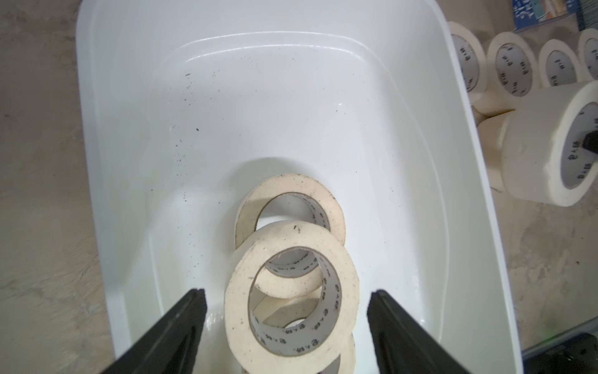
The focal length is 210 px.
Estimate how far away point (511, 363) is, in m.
0.206
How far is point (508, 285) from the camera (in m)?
0.209
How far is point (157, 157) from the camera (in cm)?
20.9
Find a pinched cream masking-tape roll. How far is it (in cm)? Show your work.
Pixel: (514, 78)
Opposite edges: (503, 112), (516, 35)
Apparent size = sqrt((516 - 503)^2 + (112 - 35)^2) = 78 px
True size ≈ 12.1 cm
Depth = focal length * true size / apparent size = 210 * 12.1 / 78 = 32.6 cm
